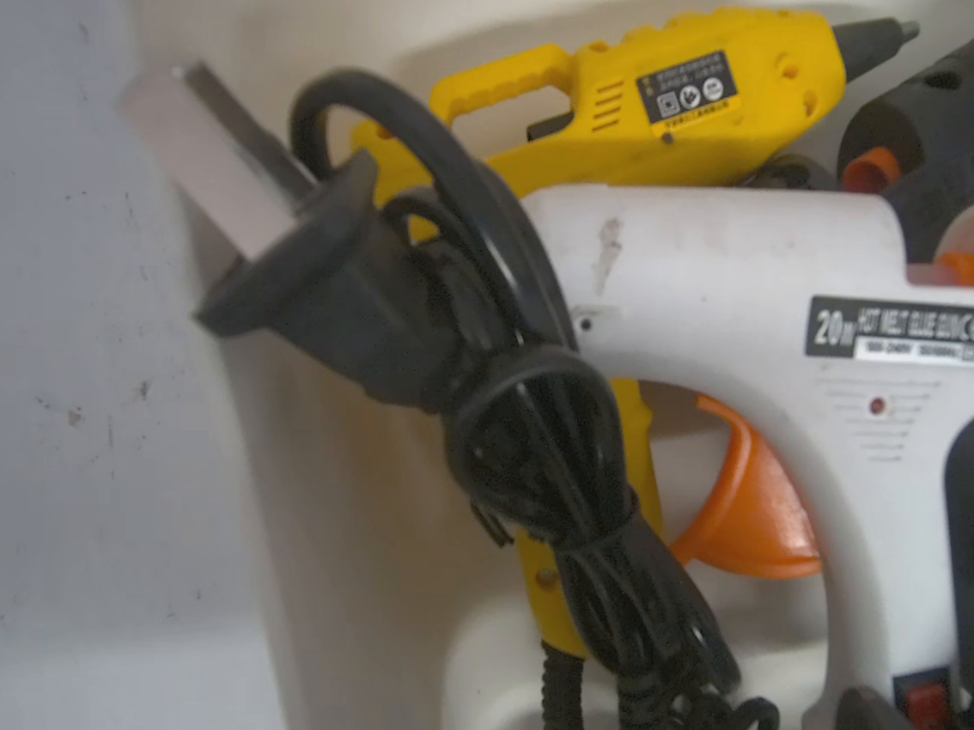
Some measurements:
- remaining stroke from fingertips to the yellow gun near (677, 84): 5.8cm
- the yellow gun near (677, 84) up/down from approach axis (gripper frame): 8.3cm up
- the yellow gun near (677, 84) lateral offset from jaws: 2.1cm to the right
